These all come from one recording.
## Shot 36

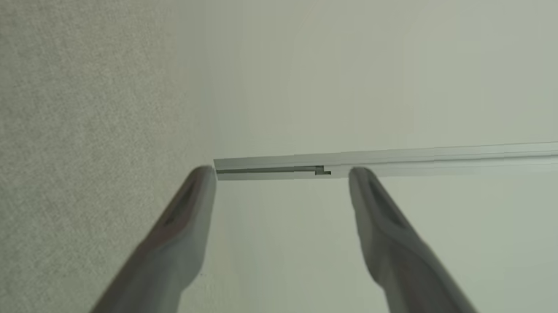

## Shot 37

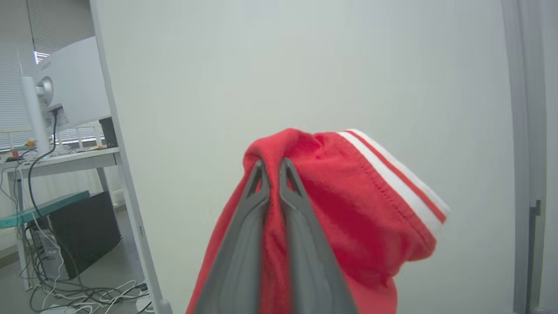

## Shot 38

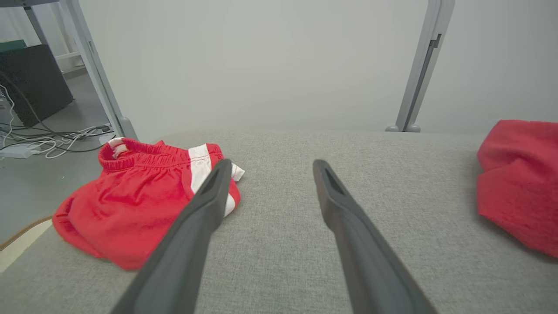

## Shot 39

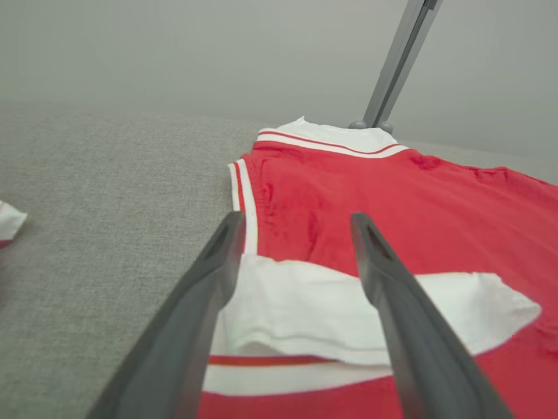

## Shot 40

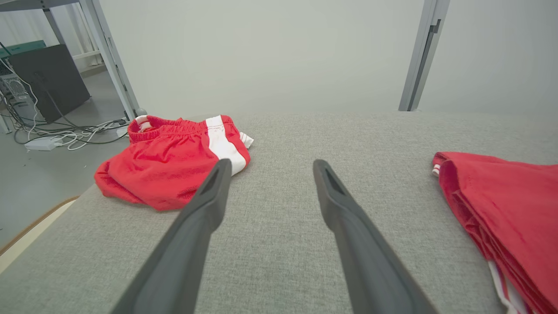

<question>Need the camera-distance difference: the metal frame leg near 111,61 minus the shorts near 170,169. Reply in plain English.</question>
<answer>Close to 54.3 centimetres.</answer>
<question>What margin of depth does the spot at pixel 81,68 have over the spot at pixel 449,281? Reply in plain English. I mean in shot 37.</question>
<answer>It's 28.8 centimetres deeper.</answer>
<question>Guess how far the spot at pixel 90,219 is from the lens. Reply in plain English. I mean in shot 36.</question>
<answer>It's 20.5 centimetres away.</answer>
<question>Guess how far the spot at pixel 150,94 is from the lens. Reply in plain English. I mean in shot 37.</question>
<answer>About 58.5 centimetres.</answer>
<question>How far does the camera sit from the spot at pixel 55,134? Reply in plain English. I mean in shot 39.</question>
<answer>I'd say 24.7 centimetres.</answer>
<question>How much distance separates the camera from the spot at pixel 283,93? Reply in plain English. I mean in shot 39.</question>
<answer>Approximately 56.0 centimetres.</answer>
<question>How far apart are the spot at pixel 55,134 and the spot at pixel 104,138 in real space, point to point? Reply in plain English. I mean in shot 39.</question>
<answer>Approximately 3.9 centimetres.</answer>
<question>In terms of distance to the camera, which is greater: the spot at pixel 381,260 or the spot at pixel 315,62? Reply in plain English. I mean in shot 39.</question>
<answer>The spot at pixel 315,62, by depth.</answer>
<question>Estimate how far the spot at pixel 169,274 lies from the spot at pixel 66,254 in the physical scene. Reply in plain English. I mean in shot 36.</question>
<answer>It comes to 14.4 centimetres.</answer>
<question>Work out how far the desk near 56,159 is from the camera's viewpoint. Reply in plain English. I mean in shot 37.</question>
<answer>The camera is 79.9 centimetres from the desk near 56,159.</answer>
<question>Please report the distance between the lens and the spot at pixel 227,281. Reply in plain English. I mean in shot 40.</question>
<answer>The camera is 16.8 centimetres from the spot at pixel 227,281.</answer>
